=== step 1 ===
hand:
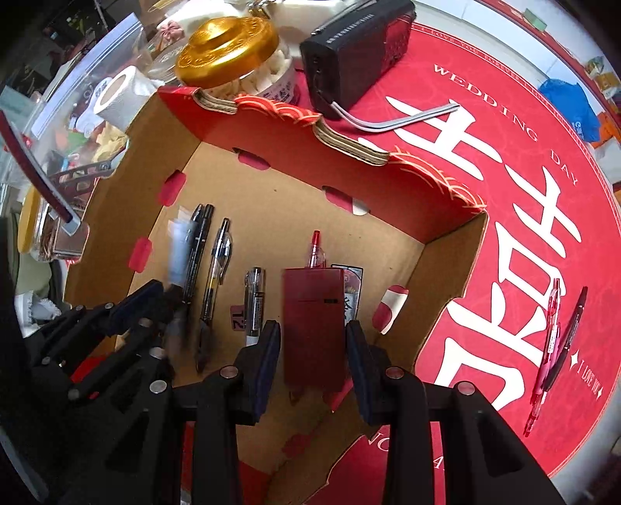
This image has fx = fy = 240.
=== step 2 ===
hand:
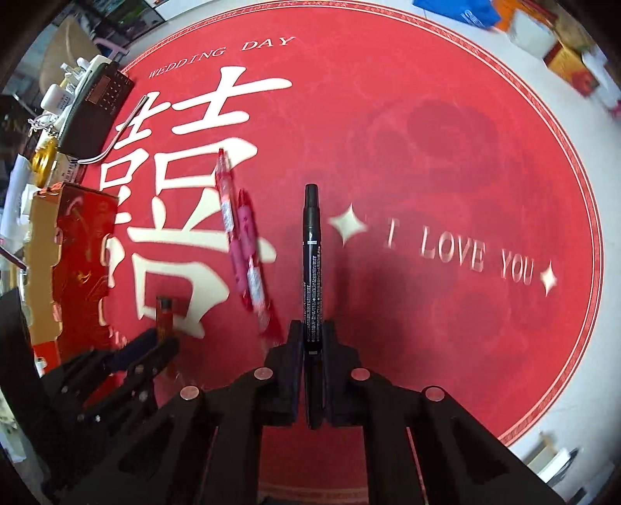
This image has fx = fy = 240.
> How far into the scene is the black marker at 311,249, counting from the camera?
The depth is 11.8 cm.
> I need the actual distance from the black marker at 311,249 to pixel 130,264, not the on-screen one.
Best guess: 21.8 cm.
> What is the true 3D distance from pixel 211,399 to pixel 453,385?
Looks like 17.7 cm.
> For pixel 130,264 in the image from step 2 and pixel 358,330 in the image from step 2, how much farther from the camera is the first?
Pixel 130,264 in the image from step 2 sits 4.2 cm further back.
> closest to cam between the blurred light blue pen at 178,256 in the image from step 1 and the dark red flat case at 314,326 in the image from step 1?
That would be the dark red flat case.
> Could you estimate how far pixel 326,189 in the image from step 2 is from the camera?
It's about 16.9 cm away.
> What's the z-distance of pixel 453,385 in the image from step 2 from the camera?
I'd estimate 15.0 cm.
